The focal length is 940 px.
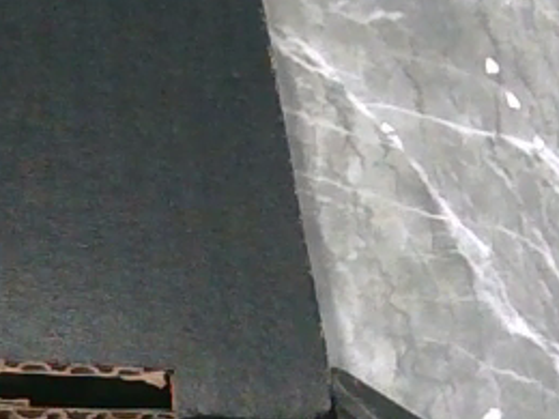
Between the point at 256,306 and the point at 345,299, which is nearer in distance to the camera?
the point at 256,306

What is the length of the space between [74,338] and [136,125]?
1.45 inches

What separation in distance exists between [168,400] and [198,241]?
0.025 meters

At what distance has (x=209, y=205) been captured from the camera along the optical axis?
138 millimetres

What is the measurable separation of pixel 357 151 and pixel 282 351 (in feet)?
0.429

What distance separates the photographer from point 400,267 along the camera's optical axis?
0.252 meters

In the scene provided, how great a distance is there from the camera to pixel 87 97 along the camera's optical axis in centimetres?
13.9

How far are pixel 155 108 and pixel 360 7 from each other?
0.430ft

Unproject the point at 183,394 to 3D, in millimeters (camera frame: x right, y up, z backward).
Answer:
(-13, -24, -120)

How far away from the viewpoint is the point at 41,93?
13.7cm

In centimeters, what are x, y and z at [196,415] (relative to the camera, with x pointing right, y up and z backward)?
(-1.1, -2.7, -12.0)

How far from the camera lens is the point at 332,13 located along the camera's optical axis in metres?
0.259

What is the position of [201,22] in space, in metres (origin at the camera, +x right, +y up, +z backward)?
(-0.014, 0.031, -0.156)

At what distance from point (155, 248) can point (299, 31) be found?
13.7 cm

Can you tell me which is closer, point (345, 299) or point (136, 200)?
point (136, 200)

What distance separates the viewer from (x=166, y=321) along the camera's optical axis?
4.92 inches

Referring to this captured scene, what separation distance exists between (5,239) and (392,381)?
0.476ft

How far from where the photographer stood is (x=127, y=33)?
0.149 m

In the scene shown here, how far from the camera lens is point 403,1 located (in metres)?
0.267

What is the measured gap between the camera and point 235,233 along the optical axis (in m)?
0.137
